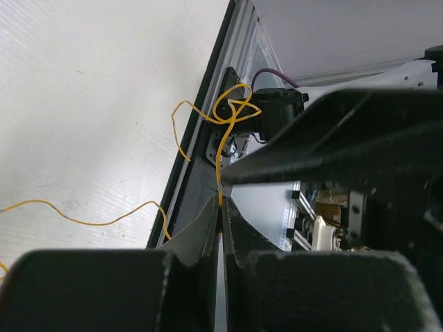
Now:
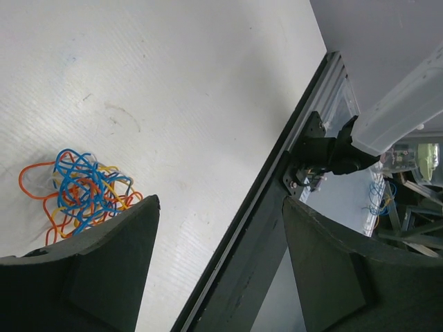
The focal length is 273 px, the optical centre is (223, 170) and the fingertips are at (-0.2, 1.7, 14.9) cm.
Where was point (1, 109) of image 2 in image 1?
out of view
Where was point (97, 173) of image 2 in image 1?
out of view
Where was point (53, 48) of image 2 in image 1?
out of view
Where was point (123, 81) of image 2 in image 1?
out of view
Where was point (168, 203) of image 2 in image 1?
[59, 234]
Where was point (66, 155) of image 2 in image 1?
out of view
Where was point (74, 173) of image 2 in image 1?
out of view
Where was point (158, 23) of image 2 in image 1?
out of view
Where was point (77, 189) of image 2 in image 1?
out of view
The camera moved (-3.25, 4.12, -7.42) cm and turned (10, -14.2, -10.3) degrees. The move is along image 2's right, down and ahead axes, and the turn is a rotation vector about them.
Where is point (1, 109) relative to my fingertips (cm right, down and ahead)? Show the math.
Same point in image 1: out of view, so can't triangulate
Estimated depth ≈ 22.3 cm
Right of the camera ≈ -18.4 cm
Down from the camera ≈ -5.0 cm
Offset = (right, down, depth) − fingertips = (-18.4, -5.0, 22.3) − (-0.2, 1.7, 14.9) = (-18.2, -6.7, 7.4) cm
If I closed now, would that point be between the fingertips? no
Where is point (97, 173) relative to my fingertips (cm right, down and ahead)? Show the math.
Same point in image 1: out of view, so can't triangulate
Estimated depth ≈ 22.9 cm
Right of the camera = (x − centre x) × depth / focal length = (97 − 223) × 22.9 / 273 = -10.6 cm
Down from the camera = (y − centre y) × depth / focal length = (173 − 170) × 22.9 / 273 = 0.3 cm
Offset = (right, down, depth) − fingertips = (-10.6, 0.3, 22.9) − (-0.2, 1.7, 14.9) = (-10.4, -1.4, 8.0) cm
If I closed now, would that point be between the fingertips? no
